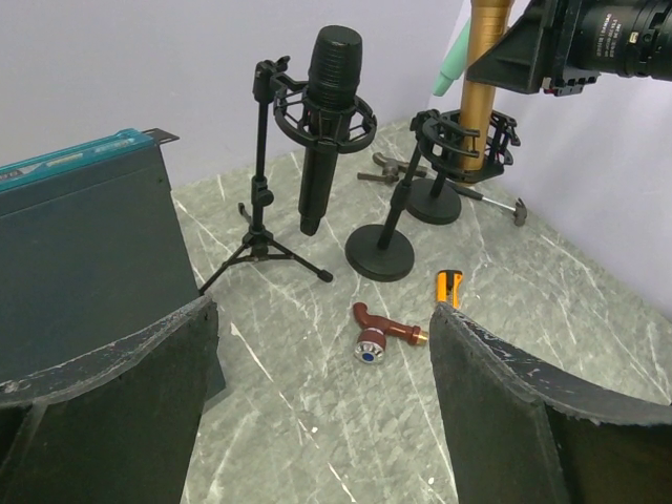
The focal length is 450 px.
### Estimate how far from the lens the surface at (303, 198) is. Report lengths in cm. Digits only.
48.9

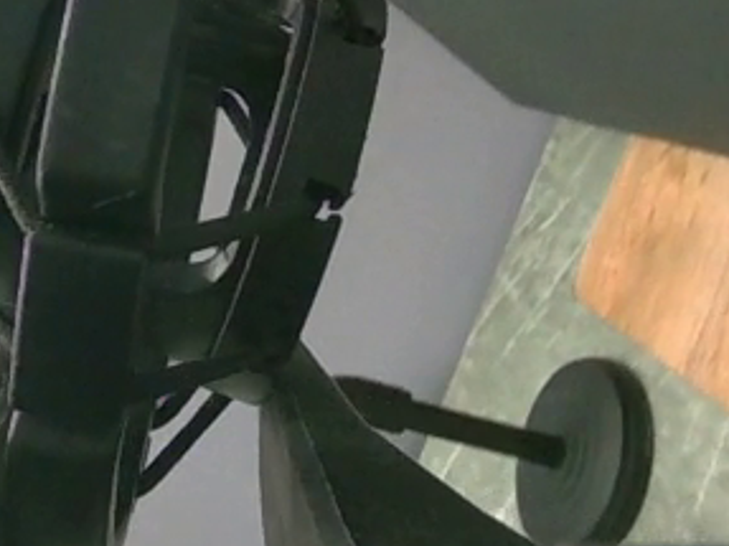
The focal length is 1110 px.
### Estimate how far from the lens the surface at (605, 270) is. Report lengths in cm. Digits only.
62.9

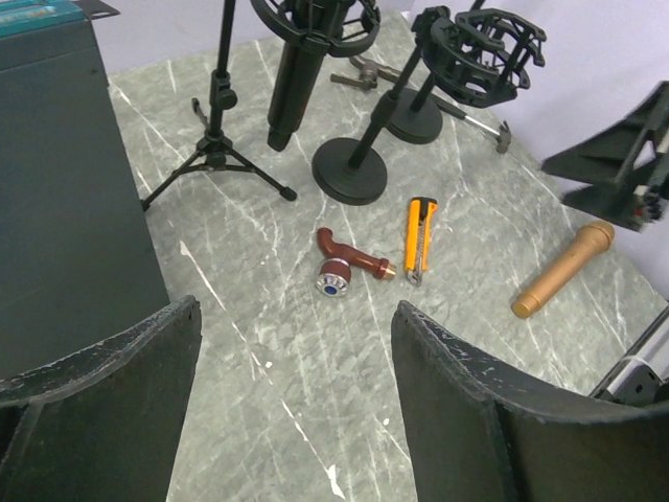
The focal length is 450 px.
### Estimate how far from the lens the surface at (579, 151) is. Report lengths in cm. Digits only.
44.5

